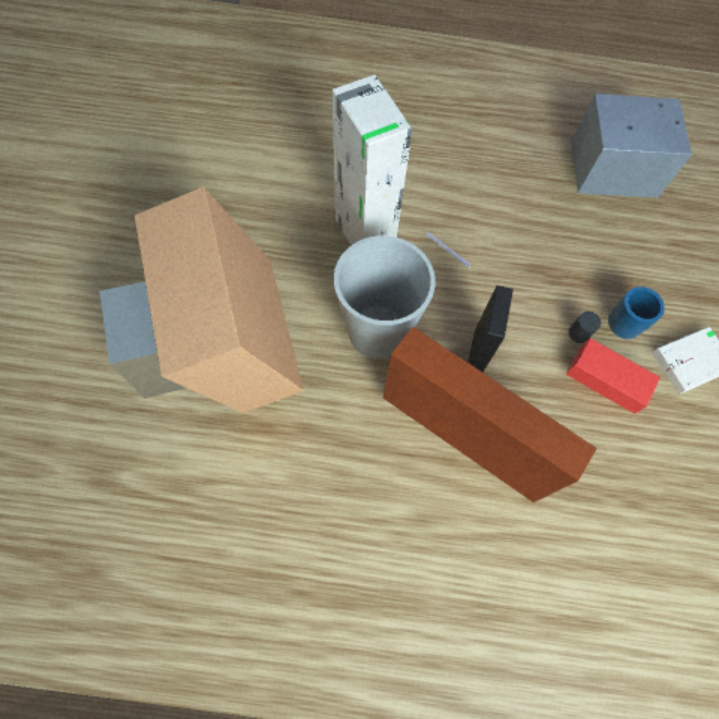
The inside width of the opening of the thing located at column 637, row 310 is 1.0 inches.
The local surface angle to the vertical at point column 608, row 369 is 90 degrees.
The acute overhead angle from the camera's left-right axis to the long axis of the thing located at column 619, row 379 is 33 degrees.
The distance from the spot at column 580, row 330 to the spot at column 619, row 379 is 1.9 inches.
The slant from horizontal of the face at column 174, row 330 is 17 degrees.
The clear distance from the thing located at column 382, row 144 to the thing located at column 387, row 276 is 1.1 inches.
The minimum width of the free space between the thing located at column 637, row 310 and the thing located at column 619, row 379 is 1.0 inches.
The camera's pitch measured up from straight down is 22 degrees.
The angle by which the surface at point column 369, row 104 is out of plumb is 90 degrees.
